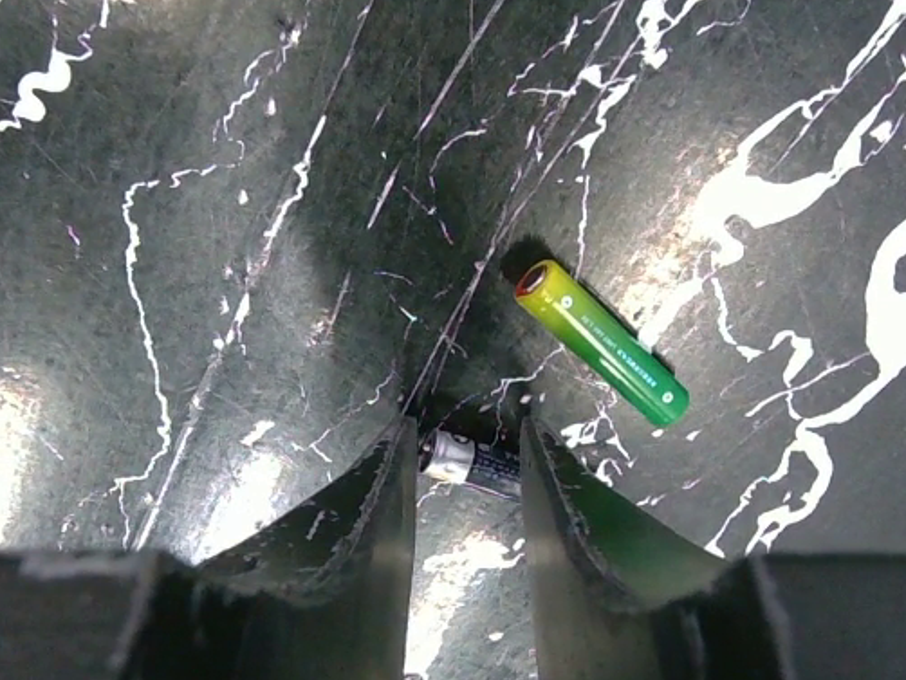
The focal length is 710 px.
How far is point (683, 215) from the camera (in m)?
0.134
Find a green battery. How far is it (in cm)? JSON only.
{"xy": [601, 341], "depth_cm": 13.5}
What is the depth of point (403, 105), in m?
0.121
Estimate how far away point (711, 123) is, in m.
0.125
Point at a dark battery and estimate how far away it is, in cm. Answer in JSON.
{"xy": [477, 462], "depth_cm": 15.6}
